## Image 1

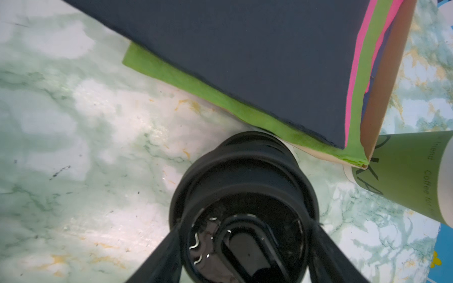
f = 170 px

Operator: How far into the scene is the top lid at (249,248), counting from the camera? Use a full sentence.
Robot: Along the camera's viewing axis, the top lid at (249,248) is 8.1 centimetres out.
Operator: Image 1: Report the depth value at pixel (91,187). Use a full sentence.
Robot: The depth of pixel (91,187) is 14.7 centimetres.
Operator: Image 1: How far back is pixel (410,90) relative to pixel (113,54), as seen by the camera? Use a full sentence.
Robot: Taking pixel (113,54) as the reference, pixel (410,90) is farther away by 9.5 centimetres.
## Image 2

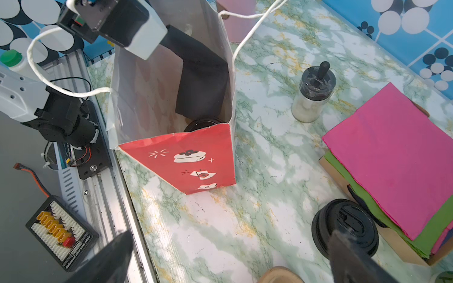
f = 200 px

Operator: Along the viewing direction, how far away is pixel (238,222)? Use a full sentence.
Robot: The scene depth at pixel (238,222) is 40.9 centimetres.
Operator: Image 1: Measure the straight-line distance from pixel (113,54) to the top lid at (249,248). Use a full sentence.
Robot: The direct distance between pixel (113,54) and the top lid at (249,248) works out to 16.5 centimetres.
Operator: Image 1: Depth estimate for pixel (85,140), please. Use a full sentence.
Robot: As far as I can tell, pixel (85,140) is 14.4 centimetres from the camera.
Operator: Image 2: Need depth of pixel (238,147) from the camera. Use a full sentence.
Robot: In camera coordinates, pixel (238,147) has a depth of 46.5 centimetres.
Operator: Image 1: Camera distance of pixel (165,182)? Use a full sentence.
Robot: The distance from the camera to pixel (165,182) comes out to 16.0 centimetres.
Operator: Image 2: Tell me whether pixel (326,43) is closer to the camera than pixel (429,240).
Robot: no
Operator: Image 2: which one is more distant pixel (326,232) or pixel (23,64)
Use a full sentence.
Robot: Of the pair pixel (326,232) and pixel (23,64), the one farther out is pixel (23,64).
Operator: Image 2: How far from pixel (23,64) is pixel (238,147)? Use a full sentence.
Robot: distance from pixel (238,147) to pixel (23,64) is roughly 57.9 centimetres
